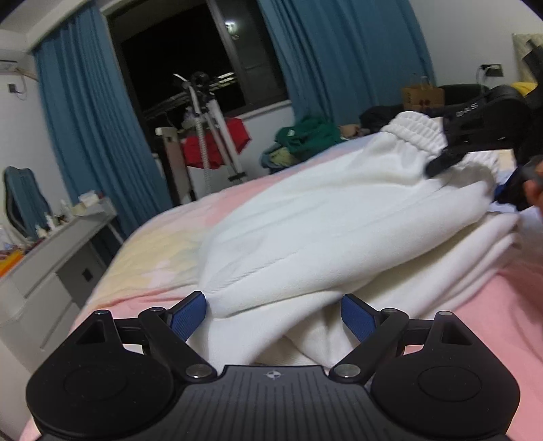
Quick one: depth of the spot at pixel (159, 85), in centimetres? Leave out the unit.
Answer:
173.9
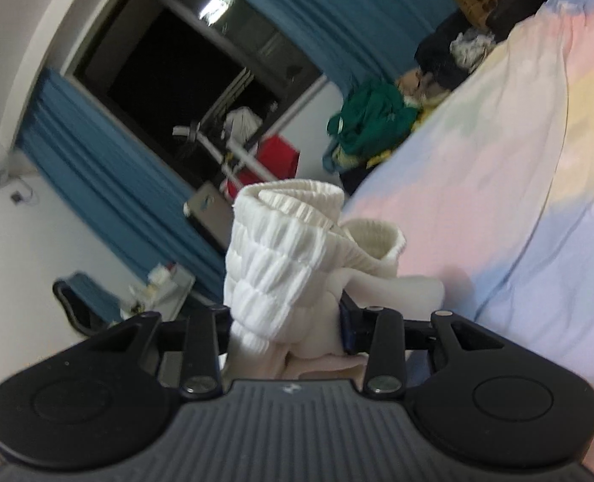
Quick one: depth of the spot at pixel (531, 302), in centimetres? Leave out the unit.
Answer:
21.6
